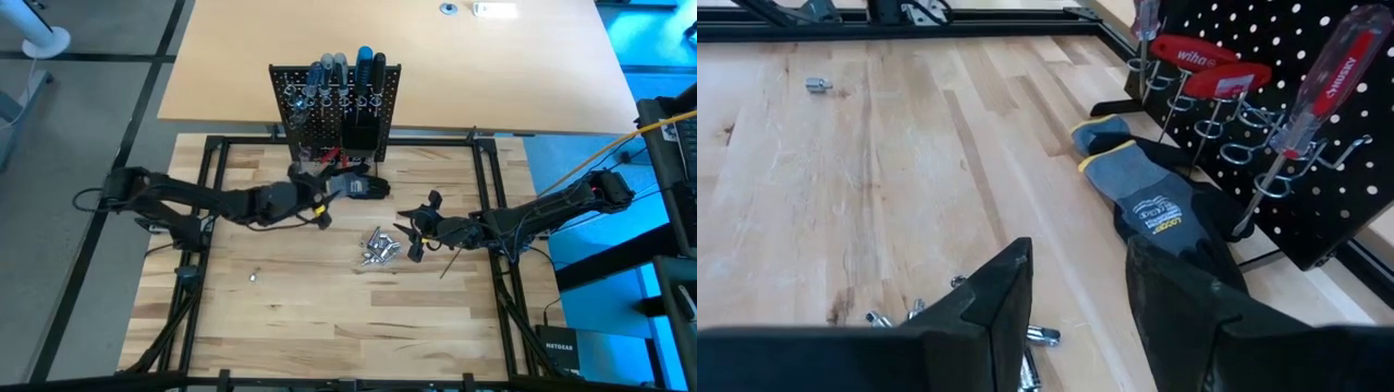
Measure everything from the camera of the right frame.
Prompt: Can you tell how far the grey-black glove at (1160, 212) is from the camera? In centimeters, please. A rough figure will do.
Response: 33 cm or so.

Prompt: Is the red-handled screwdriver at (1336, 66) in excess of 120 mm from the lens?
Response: yes

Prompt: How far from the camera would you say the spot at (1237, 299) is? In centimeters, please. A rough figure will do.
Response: Maybe 7 cm.

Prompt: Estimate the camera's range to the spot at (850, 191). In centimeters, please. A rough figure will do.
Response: I'd estimate 33 cm.

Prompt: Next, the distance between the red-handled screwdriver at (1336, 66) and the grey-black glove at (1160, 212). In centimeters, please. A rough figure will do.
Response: About 17 cm, straight-line.

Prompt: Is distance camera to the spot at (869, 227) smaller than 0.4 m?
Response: yes

